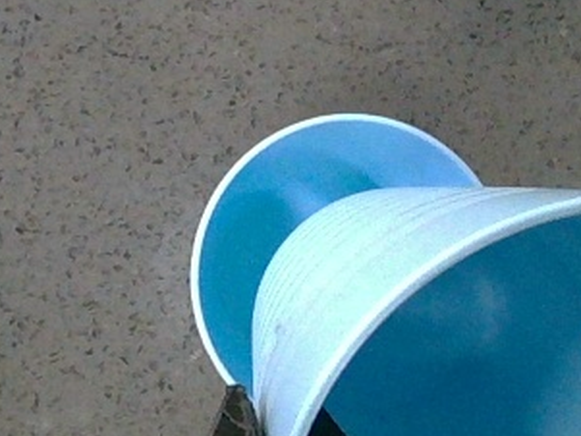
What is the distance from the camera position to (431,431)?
15.9 cm

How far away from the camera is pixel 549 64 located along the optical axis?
290 mm

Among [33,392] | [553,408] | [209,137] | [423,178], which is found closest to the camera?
[553,408]

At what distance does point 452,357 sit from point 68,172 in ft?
0.451

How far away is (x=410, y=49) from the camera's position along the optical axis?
27.6 centimetres

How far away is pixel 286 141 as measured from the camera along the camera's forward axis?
0.177 meters

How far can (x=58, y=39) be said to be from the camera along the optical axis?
0.804 feet

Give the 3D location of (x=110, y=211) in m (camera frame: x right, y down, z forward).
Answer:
(-0.058, -0.002, 0.245)

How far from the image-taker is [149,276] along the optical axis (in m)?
0.246

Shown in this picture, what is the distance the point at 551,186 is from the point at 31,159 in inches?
7.12

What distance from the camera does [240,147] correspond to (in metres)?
0.257

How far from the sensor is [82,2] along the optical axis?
0.814ft

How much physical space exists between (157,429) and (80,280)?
5.4cm

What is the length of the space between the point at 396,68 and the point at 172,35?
79 millimetres

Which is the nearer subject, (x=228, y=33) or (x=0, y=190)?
(x=0, y=190)

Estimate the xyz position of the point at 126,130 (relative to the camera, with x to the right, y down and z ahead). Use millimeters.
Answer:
(-54, -29, 248)

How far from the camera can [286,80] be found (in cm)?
26.3

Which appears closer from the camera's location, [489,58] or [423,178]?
[423,178]

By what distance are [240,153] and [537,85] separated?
4.41 inches

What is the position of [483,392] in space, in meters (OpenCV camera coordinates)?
(0.039, 0.036, 0.161)

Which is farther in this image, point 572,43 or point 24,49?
point 572,43

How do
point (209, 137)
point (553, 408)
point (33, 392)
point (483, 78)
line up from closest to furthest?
point (553, 408)
point (33, 392)
point (209, 137)
point (483, 78)
